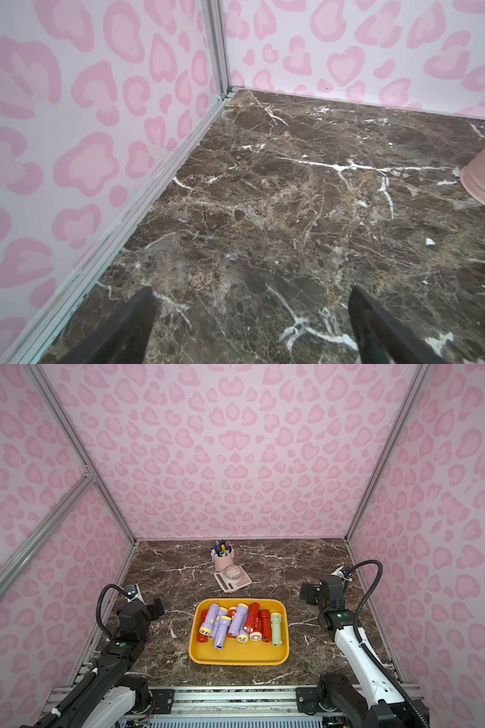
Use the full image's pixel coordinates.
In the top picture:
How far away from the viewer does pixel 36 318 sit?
0.253 metres

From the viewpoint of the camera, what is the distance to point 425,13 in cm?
33.3

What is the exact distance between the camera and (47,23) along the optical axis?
0.755 ft

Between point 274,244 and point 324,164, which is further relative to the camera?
point 324,164

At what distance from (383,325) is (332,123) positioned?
390 millimetres

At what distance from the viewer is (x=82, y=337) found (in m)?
0.217

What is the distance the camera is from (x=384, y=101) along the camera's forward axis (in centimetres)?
44.5

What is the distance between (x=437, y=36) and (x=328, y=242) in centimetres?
40.5

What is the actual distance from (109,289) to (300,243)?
0.759 ft

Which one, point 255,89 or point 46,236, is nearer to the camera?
point 46,236

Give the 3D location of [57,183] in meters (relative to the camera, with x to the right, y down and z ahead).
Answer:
(-0.235, 0.002, 0.271)

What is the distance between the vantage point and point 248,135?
0.399 m

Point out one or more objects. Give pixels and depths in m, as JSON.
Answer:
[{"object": "tabletop", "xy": [281, 189], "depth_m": 0.310}]

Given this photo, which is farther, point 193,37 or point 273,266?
point 193,37

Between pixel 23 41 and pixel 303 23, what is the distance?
1.425 feet

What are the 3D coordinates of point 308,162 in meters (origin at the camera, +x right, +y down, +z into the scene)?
(0.111, -0.031, 0.339)

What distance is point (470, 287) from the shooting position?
0.671 feet

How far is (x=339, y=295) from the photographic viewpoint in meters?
0.213
